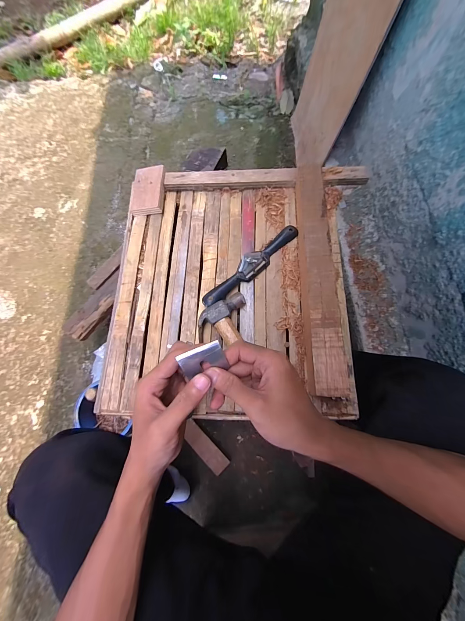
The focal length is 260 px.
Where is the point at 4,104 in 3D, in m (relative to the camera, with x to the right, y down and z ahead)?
(-1.054, -0.951, 1.182)

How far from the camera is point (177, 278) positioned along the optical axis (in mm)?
429

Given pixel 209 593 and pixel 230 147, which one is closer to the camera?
pixel 209 593

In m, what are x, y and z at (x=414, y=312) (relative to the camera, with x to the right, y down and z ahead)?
(0.414, 0.004, 0.582)

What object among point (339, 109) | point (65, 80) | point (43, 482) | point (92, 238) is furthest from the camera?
point (65, 80)

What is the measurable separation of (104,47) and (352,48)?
1.291 meters

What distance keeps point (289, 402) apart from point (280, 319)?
189 millimetres

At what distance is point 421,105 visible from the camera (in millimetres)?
501

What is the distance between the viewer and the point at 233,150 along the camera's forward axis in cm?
101.5

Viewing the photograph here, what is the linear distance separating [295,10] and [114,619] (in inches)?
85.45

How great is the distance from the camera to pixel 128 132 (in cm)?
107.8

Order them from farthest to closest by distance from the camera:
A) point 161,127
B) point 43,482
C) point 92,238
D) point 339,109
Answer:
point 161,127 → point 92,238 → point 339,109 → point 43,482

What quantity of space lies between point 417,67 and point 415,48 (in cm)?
3.7

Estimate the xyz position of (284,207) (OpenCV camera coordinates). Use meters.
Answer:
(0.092, -0.184, 0.458)

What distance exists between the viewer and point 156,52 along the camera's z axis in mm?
1229

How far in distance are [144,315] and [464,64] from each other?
638 millimetres

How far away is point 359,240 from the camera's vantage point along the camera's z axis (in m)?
0.721

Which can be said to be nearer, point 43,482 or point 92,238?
point 43,482

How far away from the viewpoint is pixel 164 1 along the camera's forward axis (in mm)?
1341

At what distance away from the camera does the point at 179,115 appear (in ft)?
3.602

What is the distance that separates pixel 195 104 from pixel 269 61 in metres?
0.456

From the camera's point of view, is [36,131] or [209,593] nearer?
[209,593]

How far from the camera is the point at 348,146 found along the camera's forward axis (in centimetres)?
81.1
